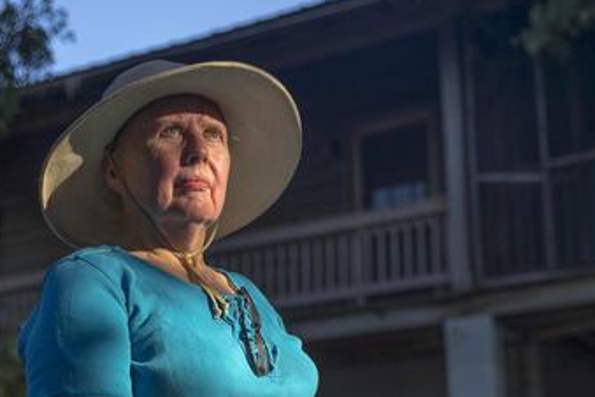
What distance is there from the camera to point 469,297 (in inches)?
414

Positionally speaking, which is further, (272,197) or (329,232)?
(329,232)

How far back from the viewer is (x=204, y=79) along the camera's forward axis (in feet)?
6.98

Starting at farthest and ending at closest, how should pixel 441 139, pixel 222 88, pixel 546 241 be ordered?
pixel 441 139, pixel 546 241, pixel 222 88

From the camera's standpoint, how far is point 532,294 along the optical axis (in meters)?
10.2

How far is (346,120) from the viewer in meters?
13.2

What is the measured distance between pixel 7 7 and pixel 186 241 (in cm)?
726

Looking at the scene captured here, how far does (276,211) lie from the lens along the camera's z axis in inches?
547

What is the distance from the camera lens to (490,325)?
408 inches

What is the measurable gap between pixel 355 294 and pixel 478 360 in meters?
1.26

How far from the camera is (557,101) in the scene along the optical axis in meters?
11.8

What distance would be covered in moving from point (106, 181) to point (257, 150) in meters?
0.27

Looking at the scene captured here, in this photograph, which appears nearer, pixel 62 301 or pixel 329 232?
pixel 62 301

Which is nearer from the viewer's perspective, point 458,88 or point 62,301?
point 62,301

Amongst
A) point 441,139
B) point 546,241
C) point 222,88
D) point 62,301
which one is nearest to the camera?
point 62,301

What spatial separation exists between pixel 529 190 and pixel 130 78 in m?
9.18

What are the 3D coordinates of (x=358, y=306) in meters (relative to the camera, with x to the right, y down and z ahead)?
(0.49, 0.85, 11.06)

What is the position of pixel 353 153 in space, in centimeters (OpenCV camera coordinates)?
(52, -42, 1313)

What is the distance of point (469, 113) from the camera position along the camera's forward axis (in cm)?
1094

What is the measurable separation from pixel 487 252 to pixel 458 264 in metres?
0.30

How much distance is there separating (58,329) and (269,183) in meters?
0.68

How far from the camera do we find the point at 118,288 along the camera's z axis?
1.84 metres

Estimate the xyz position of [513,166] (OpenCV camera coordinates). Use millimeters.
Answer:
(1813, -271, 11860)
